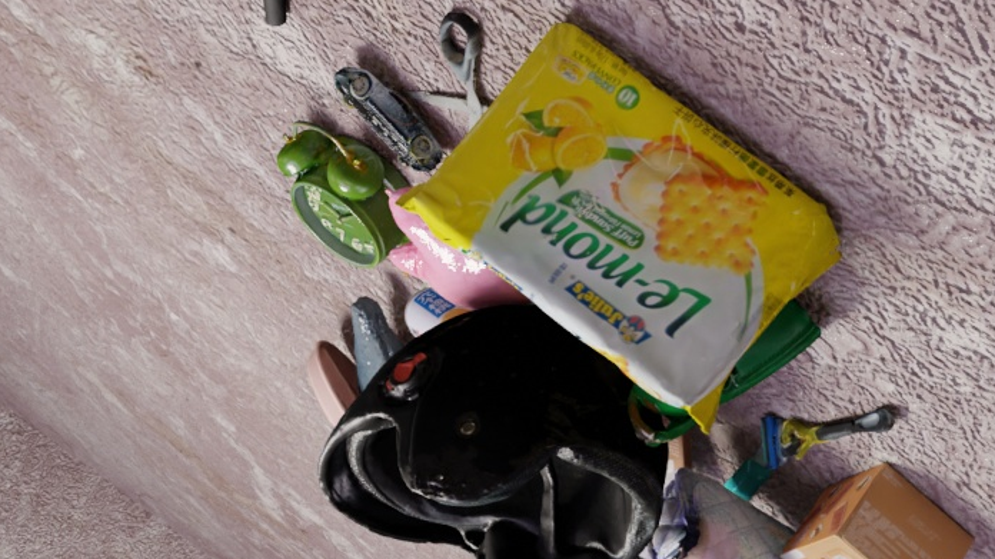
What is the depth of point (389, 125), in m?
1.008
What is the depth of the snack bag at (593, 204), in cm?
82.6
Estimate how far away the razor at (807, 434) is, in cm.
98.5
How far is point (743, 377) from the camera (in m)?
0.877
